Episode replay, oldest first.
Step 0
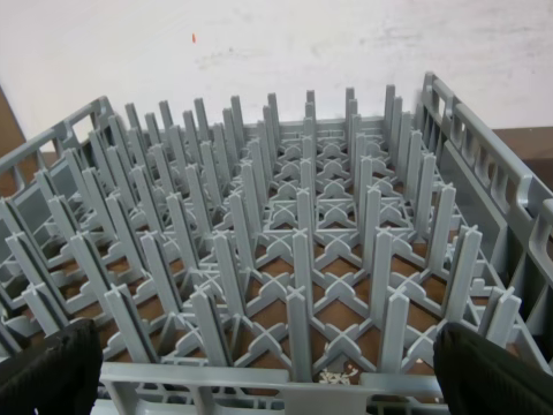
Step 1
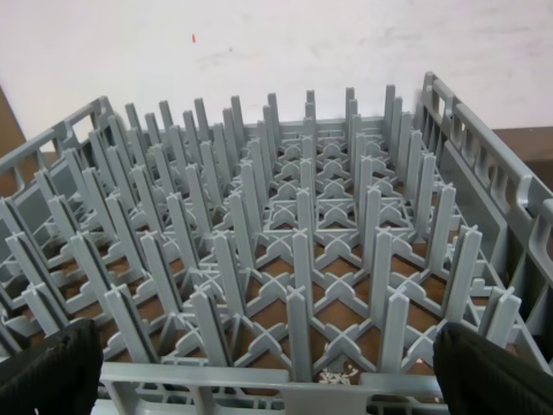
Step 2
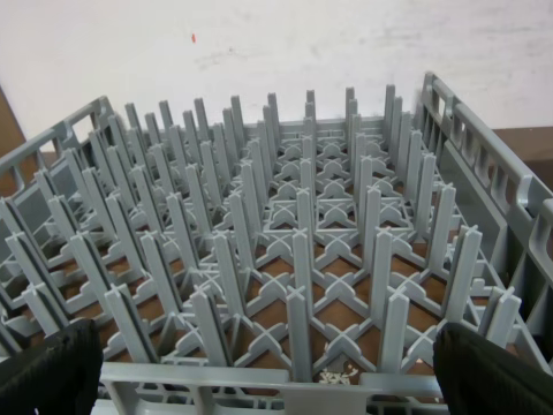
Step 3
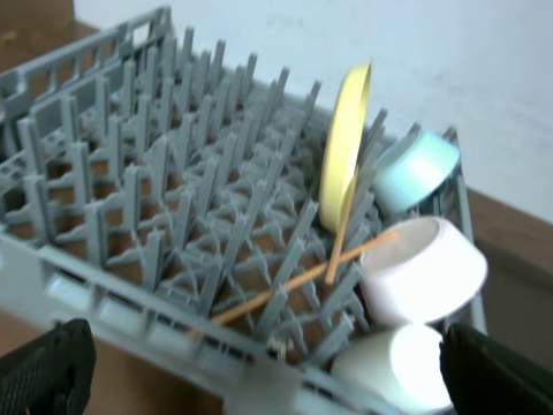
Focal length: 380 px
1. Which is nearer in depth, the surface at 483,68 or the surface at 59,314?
The surface at 59,314
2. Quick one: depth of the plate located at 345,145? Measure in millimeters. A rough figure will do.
326 mm
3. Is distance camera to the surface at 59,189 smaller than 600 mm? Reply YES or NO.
YES
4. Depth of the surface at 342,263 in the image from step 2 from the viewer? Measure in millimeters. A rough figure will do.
351 mm
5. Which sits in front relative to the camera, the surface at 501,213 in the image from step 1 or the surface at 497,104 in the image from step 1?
The surface at 501,213 in the image from step 1
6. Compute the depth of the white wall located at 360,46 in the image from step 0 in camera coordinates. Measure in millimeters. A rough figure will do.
534 mm
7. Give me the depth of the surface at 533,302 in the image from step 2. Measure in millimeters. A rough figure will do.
260 mm
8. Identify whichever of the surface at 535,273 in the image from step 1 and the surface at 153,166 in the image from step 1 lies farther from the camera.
The surface at 153,166 in the image from step 1
